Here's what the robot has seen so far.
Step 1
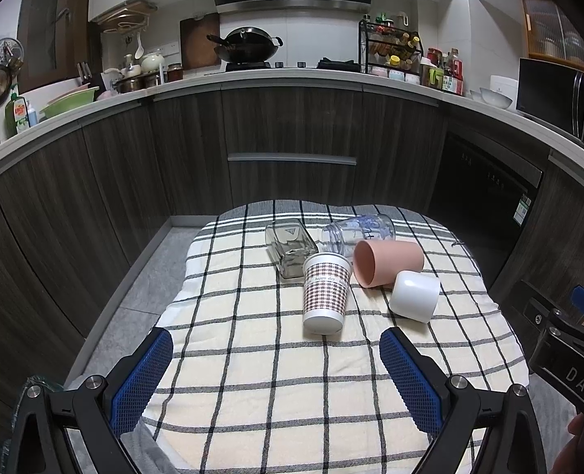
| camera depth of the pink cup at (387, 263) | 0.345 m |
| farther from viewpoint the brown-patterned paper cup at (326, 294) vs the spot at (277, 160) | The spot at (277, 160) |
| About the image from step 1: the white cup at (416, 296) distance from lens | 0.300 m |
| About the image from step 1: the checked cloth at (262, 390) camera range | 0.244 m |
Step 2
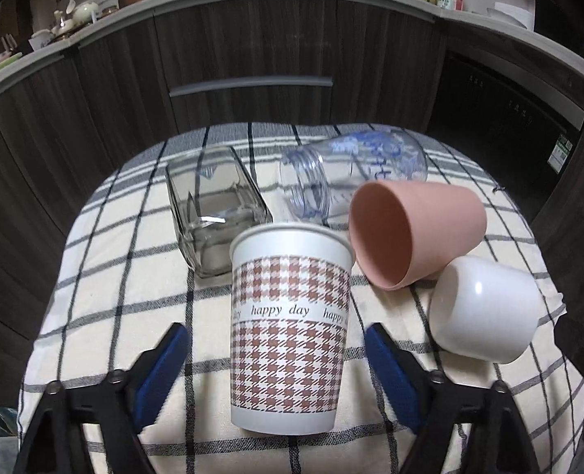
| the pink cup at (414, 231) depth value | 0.127 m |
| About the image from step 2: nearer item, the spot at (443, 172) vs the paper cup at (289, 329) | The paper cup at (289, 329) |
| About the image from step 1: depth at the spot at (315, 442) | 0.193 m |
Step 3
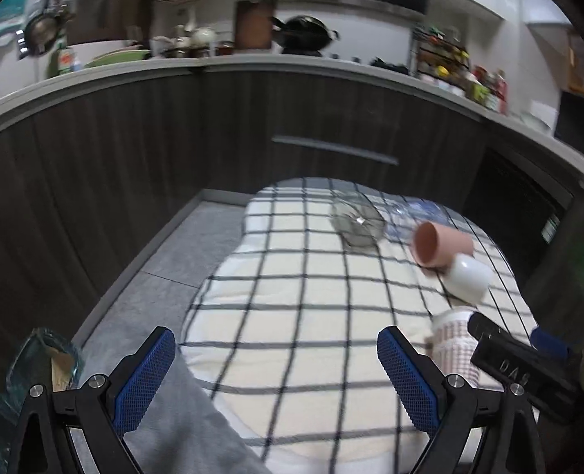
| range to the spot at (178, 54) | 1.185 m |
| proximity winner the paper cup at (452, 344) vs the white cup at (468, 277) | The paper cup |
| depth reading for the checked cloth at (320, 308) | 0.292 m |
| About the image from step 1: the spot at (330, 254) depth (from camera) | 0.338 m |
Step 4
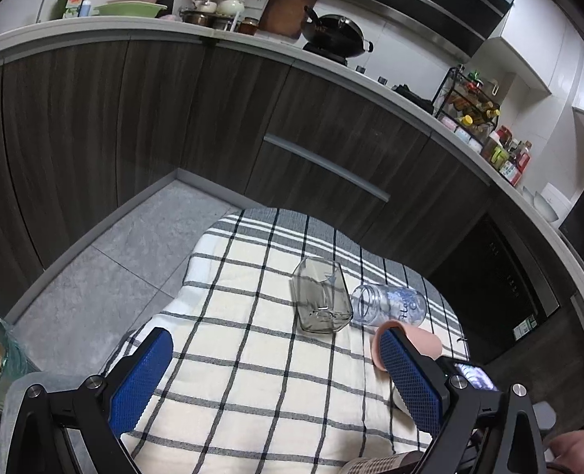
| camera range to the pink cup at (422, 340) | 0.298 m |
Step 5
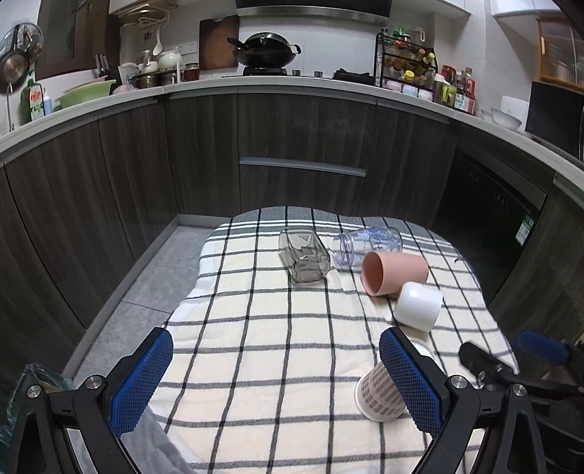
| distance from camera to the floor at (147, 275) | 1.042 m |
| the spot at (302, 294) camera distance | 0.390 m |
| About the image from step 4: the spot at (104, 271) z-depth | 0.718 m |
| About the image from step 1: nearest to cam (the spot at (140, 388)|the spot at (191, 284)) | The spot at (140, 388) |
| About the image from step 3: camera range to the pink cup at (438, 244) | 0.333 m |
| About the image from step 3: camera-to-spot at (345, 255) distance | 0.377 m |
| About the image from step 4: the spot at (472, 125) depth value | 0.974 m |
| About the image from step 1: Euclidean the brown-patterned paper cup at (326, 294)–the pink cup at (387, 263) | 0.112 m |
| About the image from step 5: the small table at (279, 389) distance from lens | 0.256 m |
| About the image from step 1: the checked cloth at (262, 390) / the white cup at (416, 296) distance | 0.227 m |
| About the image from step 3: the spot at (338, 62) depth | 0.834 m |
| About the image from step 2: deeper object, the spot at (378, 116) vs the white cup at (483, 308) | The spot at (378, 116) |
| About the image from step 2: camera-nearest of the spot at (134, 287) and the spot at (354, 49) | The spot at (134, 287) |
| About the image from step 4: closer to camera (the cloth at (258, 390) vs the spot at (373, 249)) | The cloth at (258, 390) |
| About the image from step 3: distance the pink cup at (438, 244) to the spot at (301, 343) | 0.250 m |
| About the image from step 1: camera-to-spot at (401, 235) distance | 0.505 m |
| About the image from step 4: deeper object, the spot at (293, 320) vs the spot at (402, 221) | The spot at (402, 221) |
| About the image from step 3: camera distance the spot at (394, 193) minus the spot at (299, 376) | 0.924 m |
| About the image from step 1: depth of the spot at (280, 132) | 1.028 m |
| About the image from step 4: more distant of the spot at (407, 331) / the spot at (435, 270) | The spot at (435, 270) |
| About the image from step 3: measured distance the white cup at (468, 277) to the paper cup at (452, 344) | 0.141 m |
